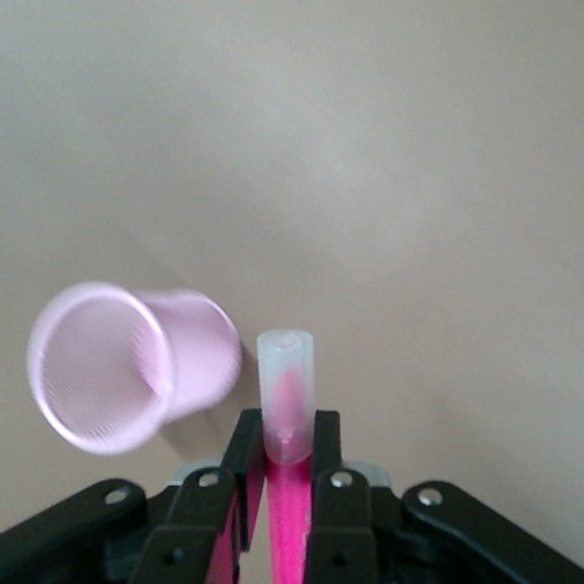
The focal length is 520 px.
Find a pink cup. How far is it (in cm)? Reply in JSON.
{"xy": [124, 362], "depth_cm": 37.1}
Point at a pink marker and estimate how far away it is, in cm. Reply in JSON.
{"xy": [286, 382], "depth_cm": 13.9}
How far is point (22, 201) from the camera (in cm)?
42.7
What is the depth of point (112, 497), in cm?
10.9
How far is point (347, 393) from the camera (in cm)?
35.0
